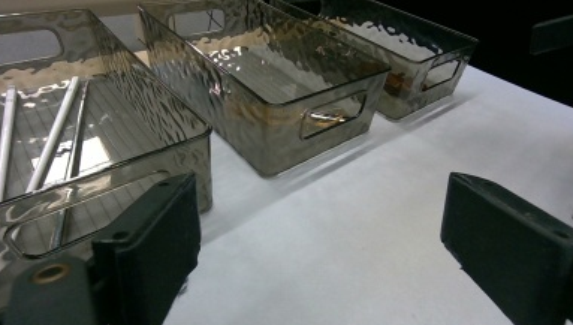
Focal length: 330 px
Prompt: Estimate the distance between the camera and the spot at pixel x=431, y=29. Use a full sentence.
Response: The camera's distance to the spot at pixel x=431, y=29 comes out to 45.7 cm.

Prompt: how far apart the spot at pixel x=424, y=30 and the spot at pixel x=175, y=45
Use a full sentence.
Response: Going straight from the spot at pixel x=424, y=30 to the spot at pixel x=175, y=45 covers 34.7 cm.

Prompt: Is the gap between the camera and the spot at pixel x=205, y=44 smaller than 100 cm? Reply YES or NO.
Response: YES

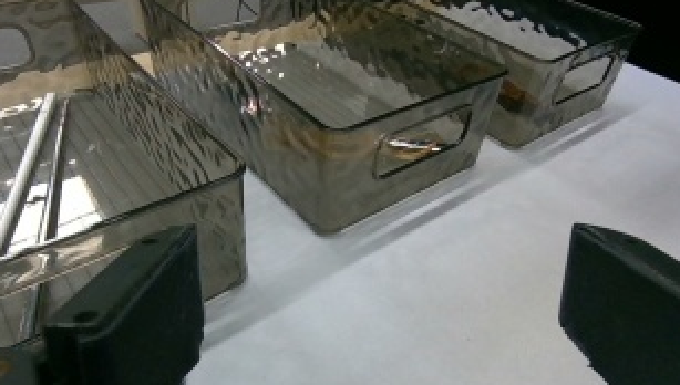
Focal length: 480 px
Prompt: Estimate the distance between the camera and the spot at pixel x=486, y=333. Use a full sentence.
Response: The camera's distance to the spot at pixel x=486, y=333 comes out to 24.8 cm.

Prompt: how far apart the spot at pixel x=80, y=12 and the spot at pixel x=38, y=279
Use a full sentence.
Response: Going straight from the spot at pixel x=80, y=12 to the spot at pixel x=38, y=279 covers 24.3 cm.

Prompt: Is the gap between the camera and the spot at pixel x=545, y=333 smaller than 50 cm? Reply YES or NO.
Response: YES

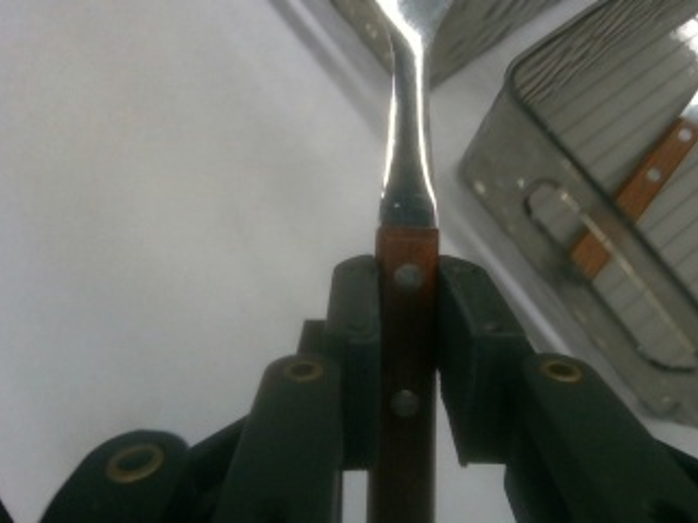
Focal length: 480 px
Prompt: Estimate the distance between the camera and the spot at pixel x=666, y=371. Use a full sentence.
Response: The camera's distance to the spot at pixel x=666, y=371 comes out to 17.1 cm.

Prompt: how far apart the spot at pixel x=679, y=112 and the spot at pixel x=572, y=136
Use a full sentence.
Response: Going straight from the spot at pixel x=679, y=112 to the spot at pixel x=572, y=136 covers 5.8 cm.

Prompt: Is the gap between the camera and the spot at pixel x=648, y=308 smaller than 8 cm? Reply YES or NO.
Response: NO

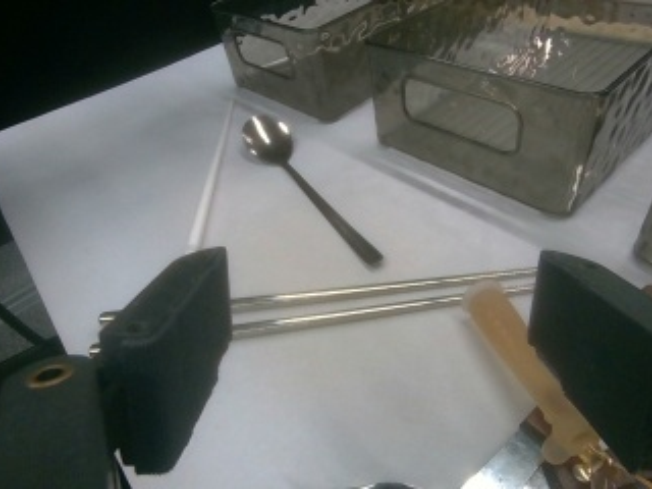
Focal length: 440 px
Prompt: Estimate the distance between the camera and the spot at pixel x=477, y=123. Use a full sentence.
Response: The camera's distance to the spot at pixel x=477, y=123 comes out to 26.3 cm.

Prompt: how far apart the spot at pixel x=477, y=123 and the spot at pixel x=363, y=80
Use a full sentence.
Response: Going straight from the spot at pixel x=477, y=123 to the spot at pixel x=363, y=80 covers 14.0 cm.

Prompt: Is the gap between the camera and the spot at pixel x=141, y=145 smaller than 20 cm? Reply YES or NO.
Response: NO

